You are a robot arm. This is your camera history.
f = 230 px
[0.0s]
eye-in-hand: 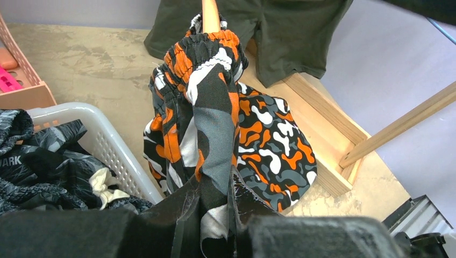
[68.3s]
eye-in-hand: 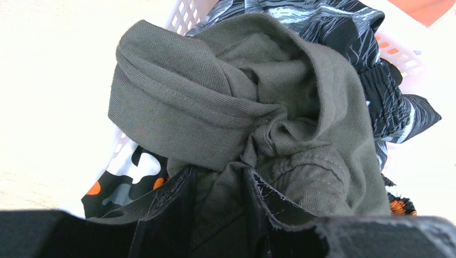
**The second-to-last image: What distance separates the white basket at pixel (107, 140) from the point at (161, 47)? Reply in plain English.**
Going straight from the white basket at pixel (107, 140) to the point at (161, 47) covers 33.2 centimetres.

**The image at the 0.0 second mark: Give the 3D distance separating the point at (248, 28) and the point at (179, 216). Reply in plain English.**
The distance from the point at (248, 28) to the point at (179, 216) is 55.7 centimetres.

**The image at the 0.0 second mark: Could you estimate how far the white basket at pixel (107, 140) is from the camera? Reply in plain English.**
The z-distance from the camera to the white basket at pixel (107, 140) is 31.7 centimetres.

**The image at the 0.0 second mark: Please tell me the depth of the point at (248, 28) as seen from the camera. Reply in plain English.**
The point at (248, 28) is at a depth of 55.3 centimetres.

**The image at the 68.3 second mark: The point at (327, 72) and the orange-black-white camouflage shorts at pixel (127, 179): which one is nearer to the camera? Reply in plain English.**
Comparing the point at (327, 72) and the orange-black-white camouflage shorts at pixel (127, 179), the smaller distance from the camera belongs to the point at (327, 72).

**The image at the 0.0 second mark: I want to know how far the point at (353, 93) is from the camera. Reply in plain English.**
The estimated depth of the point at (353, 93) from the camera is 78.6 centimetres.

